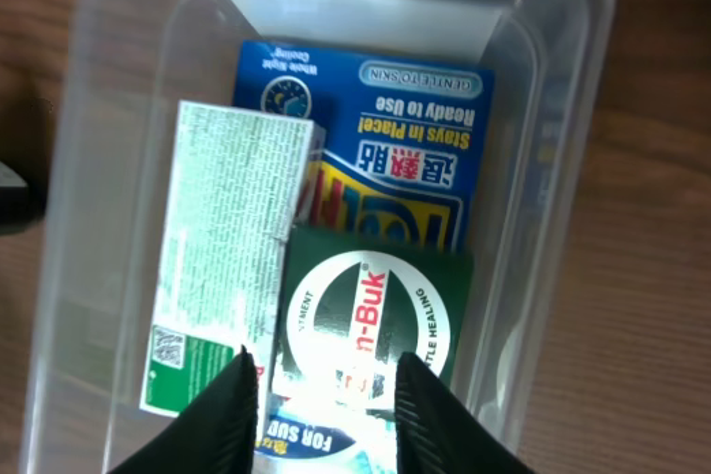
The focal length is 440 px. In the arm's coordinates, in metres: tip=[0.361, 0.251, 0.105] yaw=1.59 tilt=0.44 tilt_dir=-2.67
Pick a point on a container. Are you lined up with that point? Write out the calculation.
Container: pixel (161, 32)
Going straight down, the gripper lands at: (359, 326)
Gap right in the image: about -0.108 m
Gap up in the image: about 0.127 m
Image right, in the arm's axes = (cos(yaw), sin(yaw)) = (cos(1.59), sin(1.59)) = (-0.019, 1.000)
Image up, in the arm's axes = (-sin(yaw), cos(yaw)) = (-1.000, -0.019)
Move = gap right * image right + gap up * image up = -0.108 * (-0.019, 1.000) + 0.127 * (-1.000, -0.019) = (-0.125, -0.110) m
Target = tip + move = (0.361, 0.251) + (-0.125, -0.110) = (0.236, 0.141) m
Distance to move = sqrt((-0.125)^2 + (-0.110)^2) = 0.167 m
Lined up (within 0.02 m)? 0.167 >= 0.02, so no
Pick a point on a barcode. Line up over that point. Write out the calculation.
Barcode: pixel (168, 343)
Going straight down, the gripper lands at: (359, 326)
Gap right in the image: about -0.069 m
Gap up in the image: about -0.010 m
Image right, in the arm's axes = (cos(yaw), sin(yaw)) = (cos(1.59), sin(1.59)) = (-0.019, 1.000)
Image up, in the arm's axes = (-sin(yaw), cos(yaw)) = (-1.000, -0.019)
Move = gap right * image right + gap up * image up = -0.069 * (-0.019, 1.000) + (-0.010) * (-1.000, -0.019) = (0.011, -0.069) m
Target = tip + move = (0.361, 0.251) + (0.011, -0.069) = (0.372, 0.182) m
Distance to move = sqrt(0.011^2 + (-0.069)^2) = 0.070 m
Lined up to begin with (within 0.02 m)? 0.070 >= 0.02, so no
